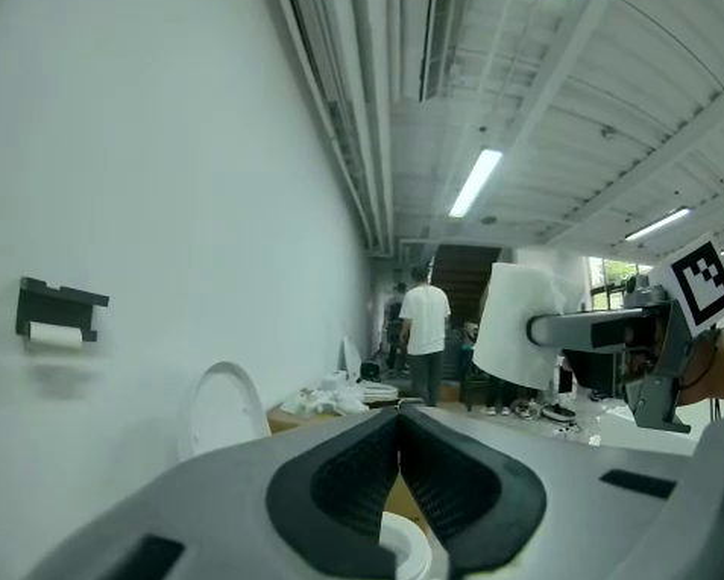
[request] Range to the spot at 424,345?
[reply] Roughly 226.7cm from the viewpoint.
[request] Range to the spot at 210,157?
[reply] Roughly 66.9cm from the viewpoint.
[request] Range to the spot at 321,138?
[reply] Roughly 165.3cm from the viewpoint.
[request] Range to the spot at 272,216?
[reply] Roughly 113.5cm from the viewpoint.
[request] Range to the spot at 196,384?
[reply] Roughly 47.8cm from the viewpoint.
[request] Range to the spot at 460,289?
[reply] Roughly 442.2cm from the viewpoint.
